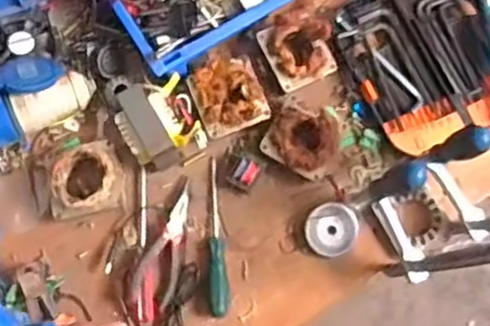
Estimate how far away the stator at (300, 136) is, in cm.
79.9
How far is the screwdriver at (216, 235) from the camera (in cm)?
77.5
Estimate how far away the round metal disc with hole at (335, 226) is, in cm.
78.1
